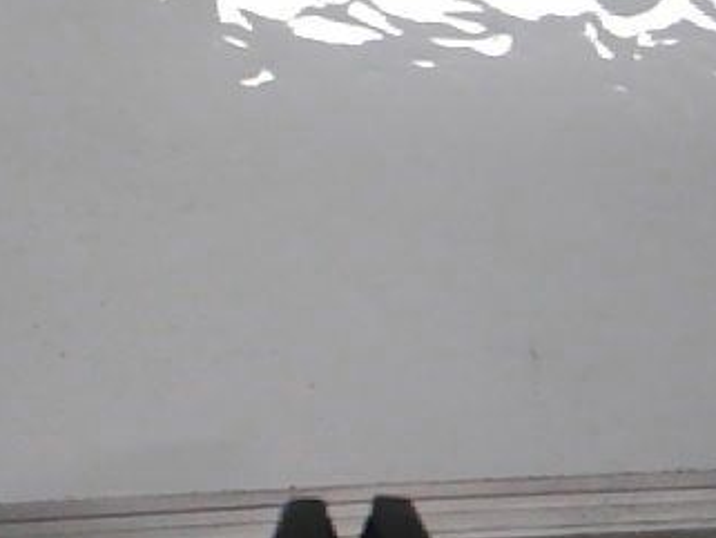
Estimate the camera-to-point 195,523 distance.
approximately 161 millimeters
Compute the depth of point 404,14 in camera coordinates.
approximately 181 millimeters
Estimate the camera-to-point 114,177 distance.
approximately 167 millimeters
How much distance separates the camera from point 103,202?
approximately 166 millimeters
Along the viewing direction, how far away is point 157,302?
approximately 165 millimeters
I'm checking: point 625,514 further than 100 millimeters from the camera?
yes
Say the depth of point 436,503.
approximately 168 millimeters
